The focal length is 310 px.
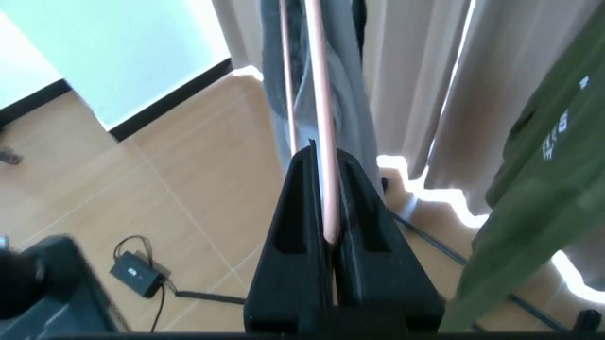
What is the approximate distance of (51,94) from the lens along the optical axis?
219.6cm

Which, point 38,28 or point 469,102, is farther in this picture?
point 38,28

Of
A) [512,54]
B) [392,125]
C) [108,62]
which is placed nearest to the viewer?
[512,54]

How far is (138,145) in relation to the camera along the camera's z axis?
1732 mm

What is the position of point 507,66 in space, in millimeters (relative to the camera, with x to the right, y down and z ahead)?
(487, -251, 727)

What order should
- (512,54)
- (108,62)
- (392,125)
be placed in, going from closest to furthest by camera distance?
(512,54) < (392,125) < (108,62)

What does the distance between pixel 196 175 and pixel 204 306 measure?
0.63 meters

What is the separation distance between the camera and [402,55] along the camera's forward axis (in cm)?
88.7

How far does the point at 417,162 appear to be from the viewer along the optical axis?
1.14 m

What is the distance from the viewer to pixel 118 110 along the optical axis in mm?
1727

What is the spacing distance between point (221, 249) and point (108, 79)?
110.7cm

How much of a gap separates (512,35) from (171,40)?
1.62 meters

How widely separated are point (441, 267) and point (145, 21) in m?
1.75

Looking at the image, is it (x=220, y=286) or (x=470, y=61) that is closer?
(x=470, y=61)

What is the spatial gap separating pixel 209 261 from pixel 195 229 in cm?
17.6

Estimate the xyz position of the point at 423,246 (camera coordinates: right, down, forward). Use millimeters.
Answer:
(414, 256, 1047)

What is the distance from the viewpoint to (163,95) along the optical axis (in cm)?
184.5

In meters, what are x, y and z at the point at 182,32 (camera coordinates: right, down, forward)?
(-0.665, -0.777, 1.702)

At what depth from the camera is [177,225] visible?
138.7 centimetres

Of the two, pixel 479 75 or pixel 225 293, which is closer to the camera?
pixel 479 75

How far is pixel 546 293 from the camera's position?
916 millimetres

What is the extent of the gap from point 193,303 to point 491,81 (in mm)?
1224

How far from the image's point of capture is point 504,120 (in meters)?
0.83
